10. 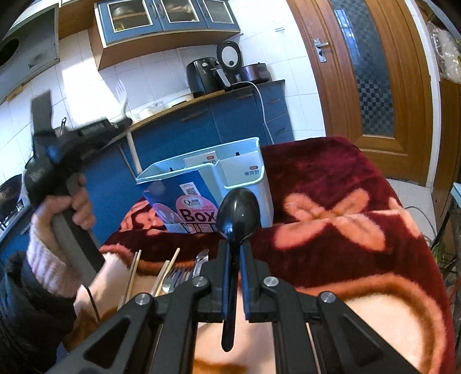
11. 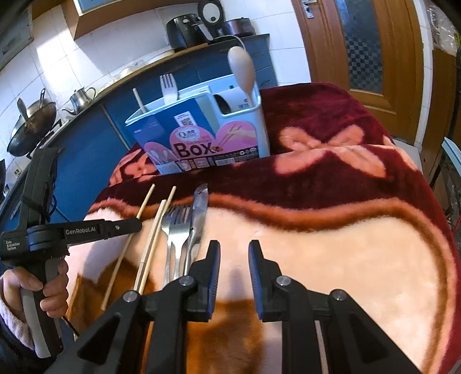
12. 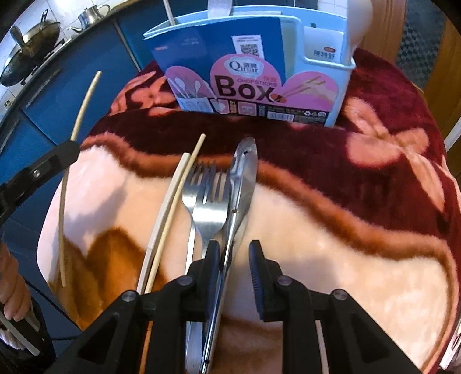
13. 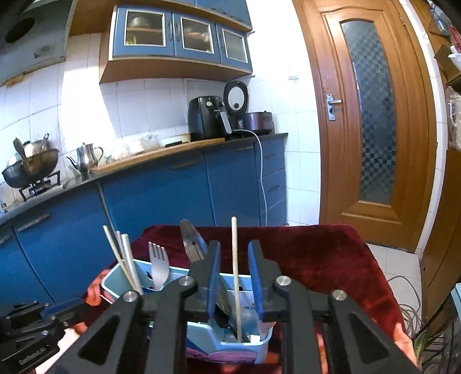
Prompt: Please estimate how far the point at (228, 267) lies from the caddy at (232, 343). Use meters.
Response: 0.224 meters.

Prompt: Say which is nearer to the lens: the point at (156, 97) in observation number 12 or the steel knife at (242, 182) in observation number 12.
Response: The steel knife at (242, 182) in observation number 12.

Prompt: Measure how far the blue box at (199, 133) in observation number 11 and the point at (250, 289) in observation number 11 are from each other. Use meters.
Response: 0.183 meters.

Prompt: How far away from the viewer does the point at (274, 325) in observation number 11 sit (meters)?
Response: 0.104 meters.

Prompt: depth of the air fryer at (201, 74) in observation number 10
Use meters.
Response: 1.031 meters.

